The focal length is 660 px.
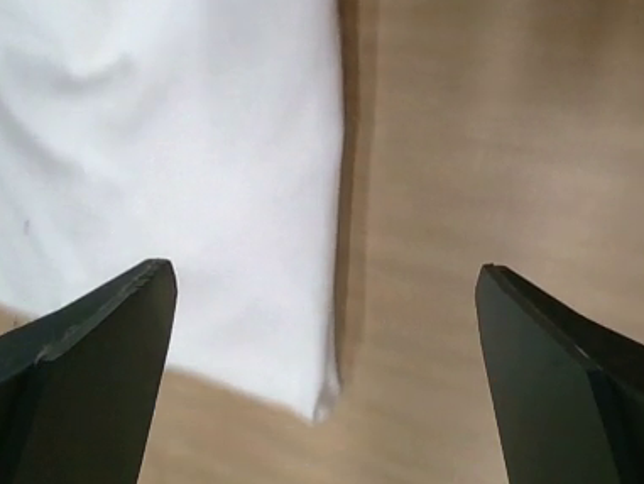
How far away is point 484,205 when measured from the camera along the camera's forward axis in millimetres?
233

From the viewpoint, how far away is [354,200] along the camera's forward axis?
25.7 centimetres

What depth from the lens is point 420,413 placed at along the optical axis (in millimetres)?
294

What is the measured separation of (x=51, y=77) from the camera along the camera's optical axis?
0.943 feet

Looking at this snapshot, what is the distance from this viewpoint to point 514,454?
12.1 centimetres

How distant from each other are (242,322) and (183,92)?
0.110m

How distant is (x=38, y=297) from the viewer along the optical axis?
359 mm

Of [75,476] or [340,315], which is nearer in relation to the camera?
[75,476]

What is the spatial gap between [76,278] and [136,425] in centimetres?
22.7

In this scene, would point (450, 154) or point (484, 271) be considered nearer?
point (484, 271)

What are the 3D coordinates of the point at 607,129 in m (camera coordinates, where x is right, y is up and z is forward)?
(0.089, 0.035, 0.203)

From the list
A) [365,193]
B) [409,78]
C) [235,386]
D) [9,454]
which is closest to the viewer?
[9,454]

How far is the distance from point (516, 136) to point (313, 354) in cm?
13.7

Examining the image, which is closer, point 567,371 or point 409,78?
point 567,371

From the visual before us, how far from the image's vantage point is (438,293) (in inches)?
10.23

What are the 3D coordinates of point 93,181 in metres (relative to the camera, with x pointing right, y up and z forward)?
(-0.105, 0.028, 0.305)

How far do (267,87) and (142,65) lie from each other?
55mm

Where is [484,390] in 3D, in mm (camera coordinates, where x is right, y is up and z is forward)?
(66, -60, 273)

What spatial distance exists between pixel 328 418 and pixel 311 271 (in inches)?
3.34

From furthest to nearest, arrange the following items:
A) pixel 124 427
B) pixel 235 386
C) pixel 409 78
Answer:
pixel 235 386
pixel 409 78
pixel 124 427

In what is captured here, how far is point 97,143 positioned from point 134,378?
0.194 meters

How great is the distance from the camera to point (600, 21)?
18.9 centimetres

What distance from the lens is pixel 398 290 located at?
268 mm
